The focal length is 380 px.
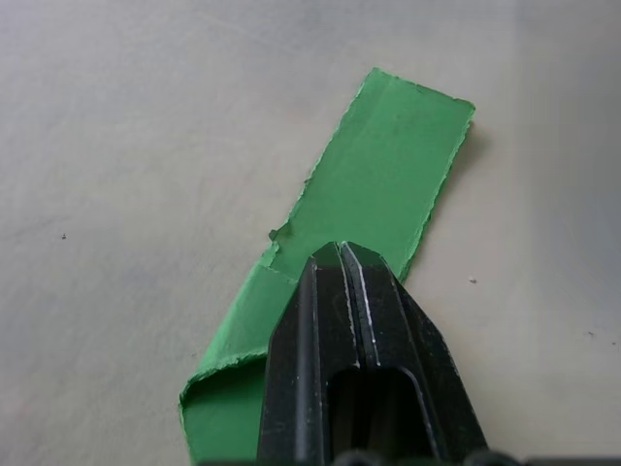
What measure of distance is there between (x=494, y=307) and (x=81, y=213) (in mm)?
117

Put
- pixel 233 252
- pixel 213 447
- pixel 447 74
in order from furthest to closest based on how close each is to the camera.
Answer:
pixel 447 74 → pixel 233 252 → pixel 213 447

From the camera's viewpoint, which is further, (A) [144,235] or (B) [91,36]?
(B) [91,36]

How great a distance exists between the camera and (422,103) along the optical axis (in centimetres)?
12.5

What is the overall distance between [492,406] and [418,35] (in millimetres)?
123

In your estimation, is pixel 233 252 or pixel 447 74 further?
pixel 447 74

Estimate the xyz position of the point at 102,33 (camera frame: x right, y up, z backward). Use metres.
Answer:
(-0.074, 0.070, -0.134)

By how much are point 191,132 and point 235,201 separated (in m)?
0.028

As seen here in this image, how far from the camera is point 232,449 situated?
0.080m

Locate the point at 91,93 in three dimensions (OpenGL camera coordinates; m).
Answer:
(-0.072, 0.045, -0.124)

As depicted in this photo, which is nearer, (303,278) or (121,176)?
(303,278)

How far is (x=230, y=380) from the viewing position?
0.284 ft

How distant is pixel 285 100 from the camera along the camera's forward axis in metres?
0.125

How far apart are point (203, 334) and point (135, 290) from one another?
22mm

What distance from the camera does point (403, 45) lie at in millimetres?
136

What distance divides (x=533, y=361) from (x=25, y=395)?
12.4cm

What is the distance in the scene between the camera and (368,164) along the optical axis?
0.117 m

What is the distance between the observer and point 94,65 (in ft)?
0.421

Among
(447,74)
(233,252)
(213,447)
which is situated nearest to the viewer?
(213,447)

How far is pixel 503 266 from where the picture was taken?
10.8 cm

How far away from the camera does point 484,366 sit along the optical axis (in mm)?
97

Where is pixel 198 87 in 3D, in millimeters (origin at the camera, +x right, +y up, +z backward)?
(-37, 47, -125)

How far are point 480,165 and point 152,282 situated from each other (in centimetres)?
10.3
